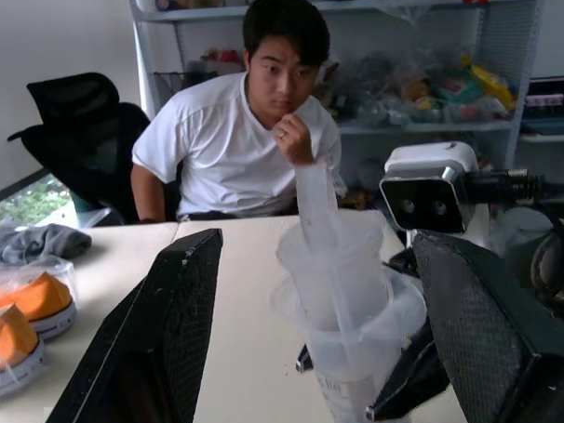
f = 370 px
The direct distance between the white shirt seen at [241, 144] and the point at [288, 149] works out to 6.0 inches.
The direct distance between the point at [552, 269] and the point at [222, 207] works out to 33.8 inches.
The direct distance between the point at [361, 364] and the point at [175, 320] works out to 3.6 inches.
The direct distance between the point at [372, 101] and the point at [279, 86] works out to 32.0 inches.
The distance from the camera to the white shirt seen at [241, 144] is 37.4 inches.
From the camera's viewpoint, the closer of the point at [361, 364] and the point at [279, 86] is the point at [361, 364].
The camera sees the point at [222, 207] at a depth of 40.9 inches.
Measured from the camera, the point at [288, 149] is 33.7 inches away.
